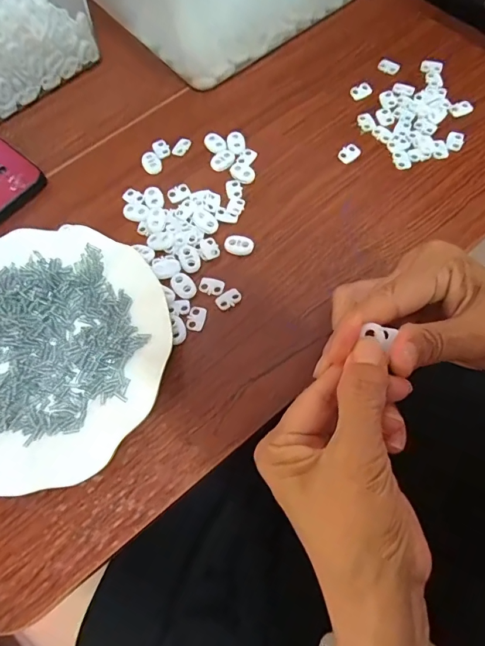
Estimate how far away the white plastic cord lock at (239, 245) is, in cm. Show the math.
Endpoints: (223, 245), (254, 245)
Actual size ≈ 2.4 cm
Size in the image = 254 − 223 = 31 px
Focal length ≈ 430 px
Distance = focal length × actual size / size in the image = 430 × 2.4 / 31 = 33.3 cm
